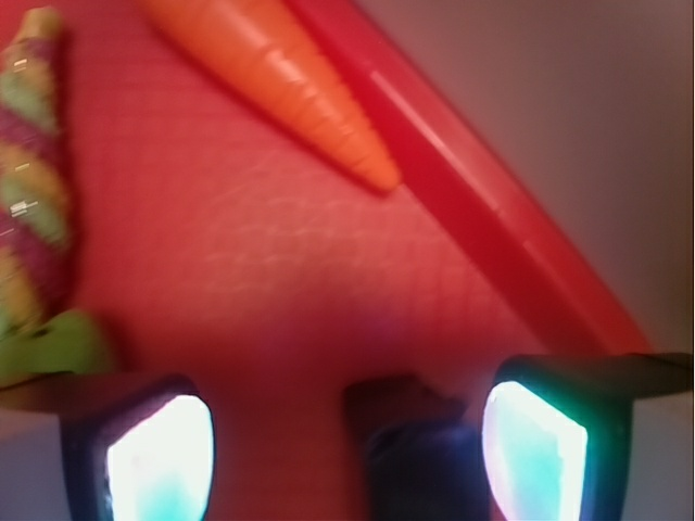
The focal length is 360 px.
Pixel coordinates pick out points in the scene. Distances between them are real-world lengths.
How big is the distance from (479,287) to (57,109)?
136 mm

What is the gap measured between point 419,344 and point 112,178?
0.334ft

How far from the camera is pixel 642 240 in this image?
109mm

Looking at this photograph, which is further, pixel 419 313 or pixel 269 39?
pixel 419 313

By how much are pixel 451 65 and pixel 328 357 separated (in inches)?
3.70

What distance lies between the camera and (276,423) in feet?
0.336

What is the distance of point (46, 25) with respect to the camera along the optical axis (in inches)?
3.60

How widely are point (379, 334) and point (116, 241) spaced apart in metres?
0.080

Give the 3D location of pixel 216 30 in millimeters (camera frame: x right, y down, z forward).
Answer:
(-28, -59, 86)

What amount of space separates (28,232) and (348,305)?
3.39 inches

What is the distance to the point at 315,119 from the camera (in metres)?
0.090

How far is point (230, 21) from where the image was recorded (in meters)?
0.085

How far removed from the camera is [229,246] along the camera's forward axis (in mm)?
102

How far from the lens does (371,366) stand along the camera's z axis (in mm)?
105

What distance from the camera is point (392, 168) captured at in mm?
95

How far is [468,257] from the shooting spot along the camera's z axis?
0.108m

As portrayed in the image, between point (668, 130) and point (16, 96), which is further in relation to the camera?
point (668, 130)

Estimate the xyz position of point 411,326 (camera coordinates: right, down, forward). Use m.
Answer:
(0.024, 0.018, 0.106)

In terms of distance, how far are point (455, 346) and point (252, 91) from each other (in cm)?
9.2

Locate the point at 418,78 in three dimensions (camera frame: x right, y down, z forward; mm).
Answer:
(23, -49, 93)

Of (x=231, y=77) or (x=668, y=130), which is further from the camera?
(x=668, y=130)
